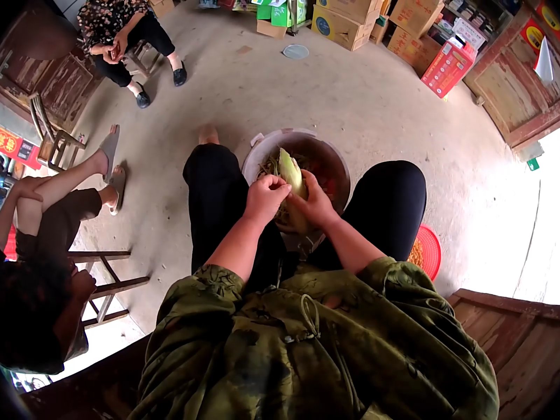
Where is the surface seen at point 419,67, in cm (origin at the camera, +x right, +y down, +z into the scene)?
(96.8, -99.1, 102.1)

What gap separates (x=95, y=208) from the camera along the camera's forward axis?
75.5 cm

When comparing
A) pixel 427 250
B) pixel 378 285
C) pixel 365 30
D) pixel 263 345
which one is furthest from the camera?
pixel 365 30

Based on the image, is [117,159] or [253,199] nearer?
[253,199]

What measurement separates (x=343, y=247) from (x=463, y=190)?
1.141m

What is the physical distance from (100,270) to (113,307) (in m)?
0.248

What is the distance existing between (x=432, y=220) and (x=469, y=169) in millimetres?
553

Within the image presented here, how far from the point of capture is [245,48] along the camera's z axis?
109.2 centimetres

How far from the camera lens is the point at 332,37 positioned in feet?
3.486

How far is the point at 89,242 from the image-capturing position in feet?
3.030

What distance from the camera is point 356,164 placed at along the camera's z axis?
95.4 cm

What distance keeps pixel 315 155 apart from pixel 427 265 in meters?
0.749

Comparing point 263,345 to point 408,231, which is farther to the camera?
point 408,231

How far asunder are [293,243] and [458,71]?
1434 mm

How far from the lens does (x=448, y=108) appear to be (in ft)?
3.416

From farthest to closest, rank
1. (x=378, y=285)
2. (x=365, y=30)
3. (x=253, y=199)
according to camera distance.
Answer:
(x=365, y=30) → (x=253, y=199) → (x=378, y=285)

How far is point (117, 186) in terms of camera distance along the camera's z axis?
3.016 ft

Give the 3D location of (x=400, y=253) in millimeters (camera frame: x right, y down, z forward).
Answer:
(302, 113, 473)

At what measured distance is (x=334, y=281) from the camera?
13.38 inches

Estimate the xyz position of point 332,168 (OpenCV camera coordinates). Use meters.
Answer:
(0.175, -0.140, 0.697)

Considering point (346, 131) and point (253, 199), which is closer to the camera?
point (253, 199)

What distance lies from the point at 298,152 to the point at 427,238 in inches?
28.05

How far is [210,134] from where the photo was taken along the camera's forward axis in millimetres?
882
